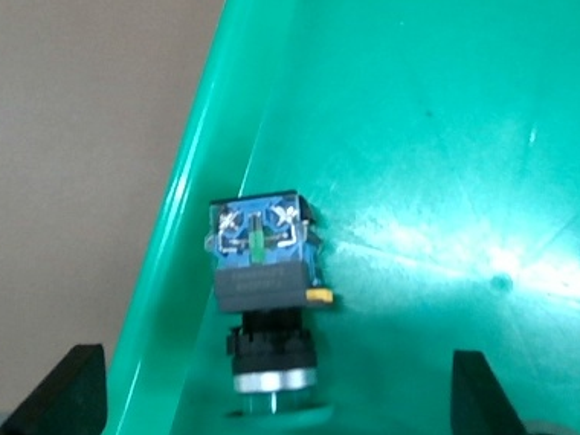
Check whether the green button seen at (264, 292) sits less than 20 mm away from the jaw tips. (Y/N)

N

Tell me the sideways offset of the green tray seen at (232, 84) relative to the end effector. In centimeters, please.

Roughly 2.3 cm left for the green tray seen at (232, 84).

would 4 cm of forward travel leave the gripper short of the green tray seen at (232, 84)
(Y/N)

Y

